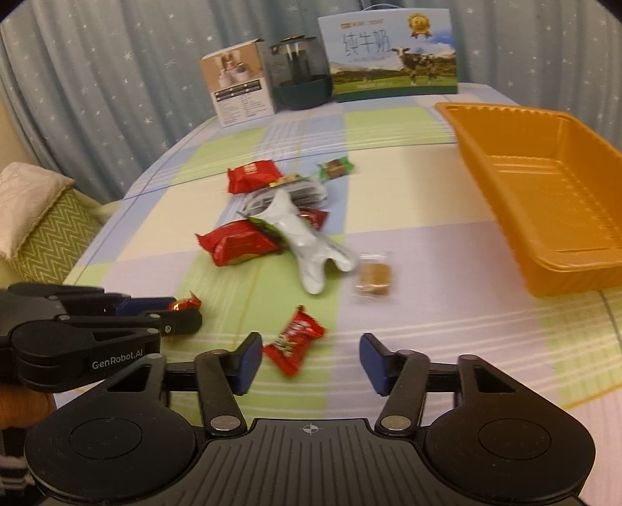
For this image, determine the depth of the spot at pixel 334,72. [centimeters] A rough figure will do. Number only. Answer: 51
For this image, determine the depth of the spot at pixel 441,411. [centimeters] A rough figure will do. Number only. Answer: 13
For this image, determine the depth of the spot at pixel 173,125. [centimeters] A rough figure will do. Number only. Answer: 85
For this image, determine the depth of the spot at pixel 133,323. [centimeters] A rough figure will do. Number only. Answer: 14
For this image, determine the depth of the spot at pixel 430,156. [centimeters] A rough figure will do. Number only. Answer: 32
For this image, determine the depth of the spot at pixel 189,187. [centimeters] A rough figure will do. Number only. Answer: 41
